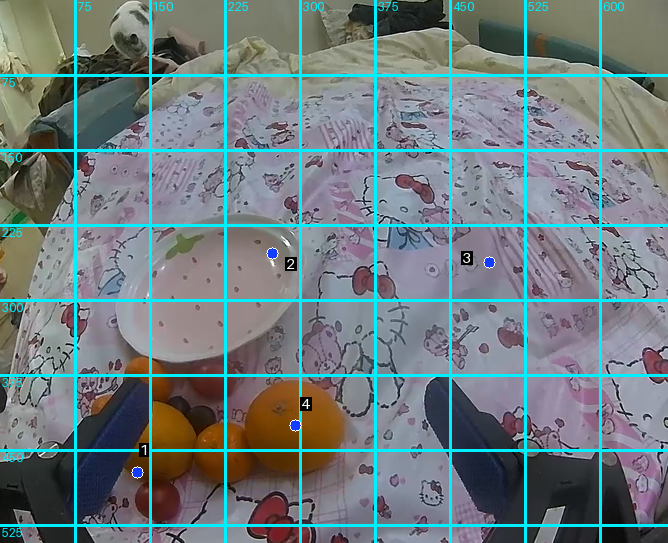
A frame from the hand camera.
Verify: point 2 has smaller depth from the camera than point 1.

no

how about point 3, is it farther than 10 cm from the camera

yes

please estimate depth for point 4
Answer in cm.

17.5

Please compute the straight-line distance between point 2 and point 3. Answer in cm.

22.3

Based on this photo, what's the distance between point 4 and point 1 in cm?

11.9

